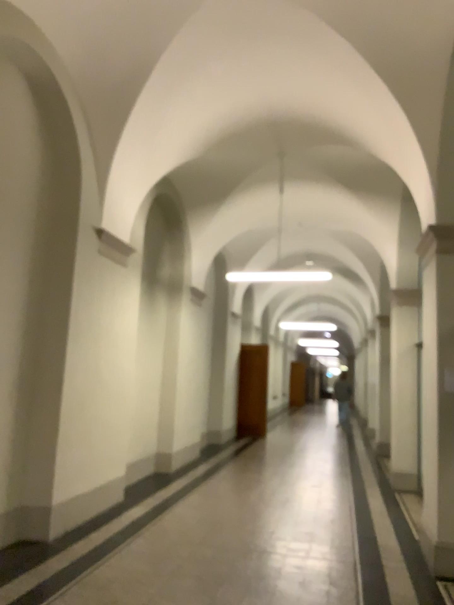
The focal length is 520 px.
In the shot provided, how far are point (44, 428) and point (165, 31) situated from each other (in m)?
3.89

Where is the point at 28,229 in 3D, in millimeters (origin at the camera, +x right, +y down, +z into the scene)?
(-1856, -665, 4801)

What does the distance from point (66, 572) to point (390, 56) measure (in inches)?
197

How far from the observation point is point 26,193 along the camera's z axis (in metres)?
4.74

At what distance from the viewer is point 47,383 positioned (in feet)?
15.8

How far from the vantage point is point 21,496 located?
4.59 metres

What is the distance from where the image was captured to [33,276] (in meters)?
4.93

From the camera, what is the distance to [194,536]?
4.91 m

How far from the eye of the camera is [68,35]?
14.8 ft

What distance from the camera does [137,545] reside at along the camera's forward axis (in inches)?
181

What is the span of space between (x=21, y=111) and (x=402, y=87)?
3.43 metres

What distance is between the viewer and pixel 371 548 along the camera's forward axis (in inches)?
185

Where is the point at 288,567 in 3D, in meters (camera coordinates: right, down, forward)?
(0.51, 2.23, 4.32)

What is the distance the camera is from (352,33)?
179 inches

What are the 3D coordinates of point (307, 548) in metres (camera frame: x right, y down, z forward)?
(0.73, 2.26, 4.72)
